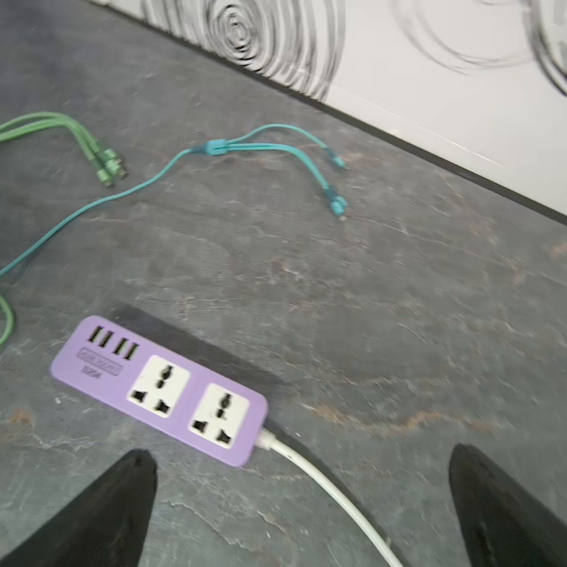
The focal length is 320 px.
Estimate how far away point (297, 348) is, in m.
0.29
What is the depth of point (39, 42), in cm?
41.3
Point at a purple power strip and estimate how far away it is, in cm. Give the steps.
Position in the image: (149, 382)
Edge pixels: (67, 342), (257, 436)
Apparent size = sqrt((257 - 67)**2 + (436 - 342)**2) = 212 px
True size ~ 15.8 cm
Distance = focal length * true size / apparent size = 320 * 15.8 / 212 = 23.8 cm
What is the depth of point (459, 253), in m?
0.36
